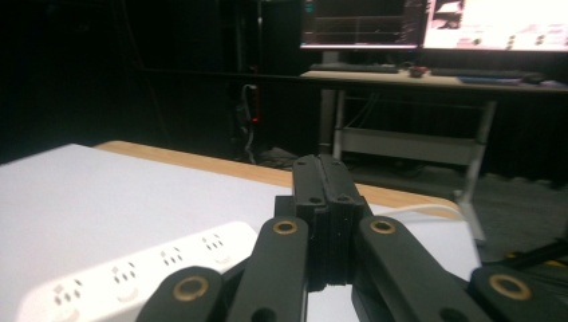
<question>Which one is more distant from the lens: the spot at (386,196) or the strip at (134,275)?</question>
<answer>That's the spot at (386,196).</answer>
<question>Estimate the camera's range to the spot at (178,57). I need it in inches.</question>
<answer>The camera is 61.7 inches from the spot at (178,57).</answer>
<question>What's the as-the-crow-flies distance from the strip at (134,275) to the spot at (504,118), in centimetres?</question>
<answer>It's about 206.4 centimetres.</answer>
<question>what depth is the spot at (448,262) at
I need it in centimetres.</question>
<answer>32.5 centimetres from the camera.</answer>
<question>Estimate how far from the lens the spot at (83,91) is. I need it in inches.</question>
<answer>48.5 inches.</answer>
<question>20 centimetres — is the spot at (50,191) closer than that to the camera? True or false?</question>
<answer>False</answer>
